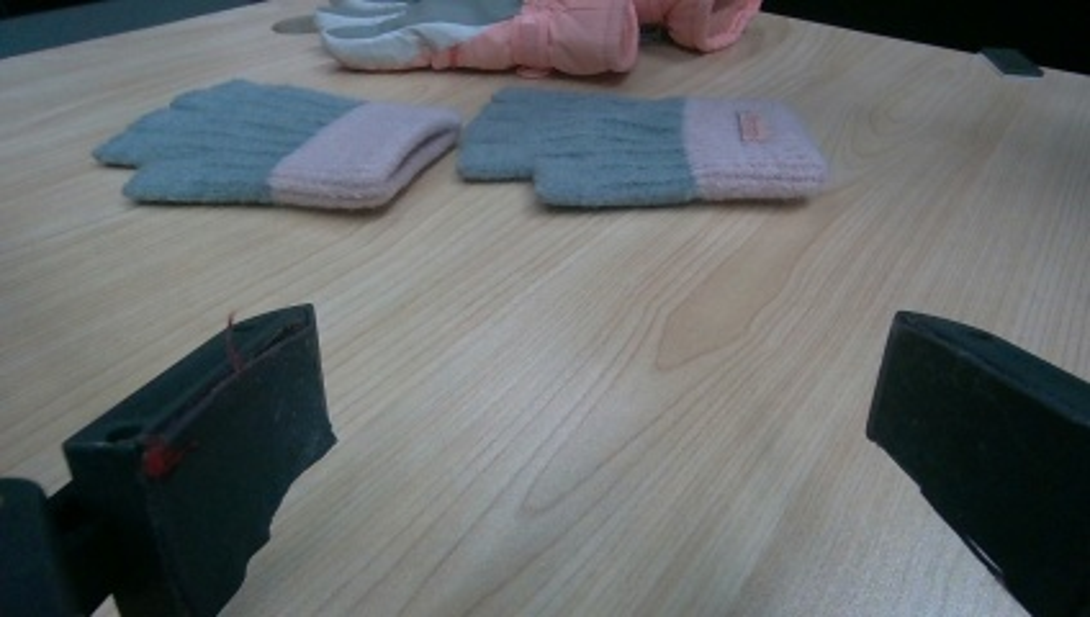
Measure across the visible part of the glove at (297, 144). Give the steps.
Real span ≈ 16.0 cm
Edge pixels: (112, 139), (448, 149)
Span in the image = √((448 − 112)² + (149 − 139)²) = 336 px
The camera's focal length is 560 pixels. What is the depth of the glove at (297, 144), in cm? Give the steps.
Distance from the camera = focal length × real span ÷ span in the image = 560 × 16.0 ÷ 336 = 26.7 cm
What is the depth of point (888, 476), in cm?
13.9
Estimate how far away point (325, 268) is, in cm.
20.1
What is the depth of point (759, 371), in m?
0.164
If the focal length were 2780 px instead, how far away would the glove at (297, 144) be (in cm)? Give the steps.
Distance from the camera = focal length × real span ÷ span in the image = 2780 × 16.0 ÷ 336 = 132.4 cm
